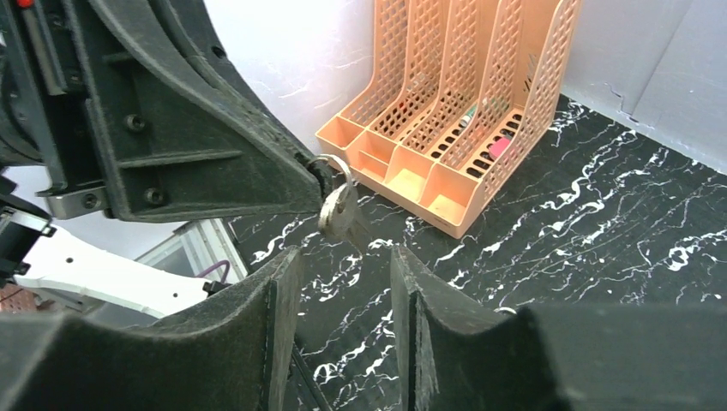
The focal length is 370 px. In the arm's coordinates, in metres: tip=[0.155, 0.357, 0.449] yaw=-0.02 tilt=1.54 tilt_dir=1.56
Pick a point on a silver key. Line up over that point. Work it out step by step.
Silver key: pixel (344, 224)
Where the gripper would land: (344, 253)
Gap right in the picture ≈ 0.004 m
Gap up in the picture ≈ 0.003 m
Picture right, in the arm's axes = (cos(yaw), sin(yaw)) = (cos(-0.02), sin(-0.02)) = (1.000, -0.020)
Picture up, in the arm's axes = (-sin(yaw), cos(yaw)) = (0.020, 1.000)
Move = gap right × picture right + gap up × picture up = 0.004 × (1.000, -0.020) + 0.003 × (0.020, 1.000) = (0.004, 0.003) m
Target = tip + move = (0.155, 0.357) + (0.004, 0.003) = (0.159, 0.360) m
Length of the move = √(0.004² + 0.003²) = 0.005 m
Already lined up (within 0.02 m)? 0.005 < 0.02, so yes
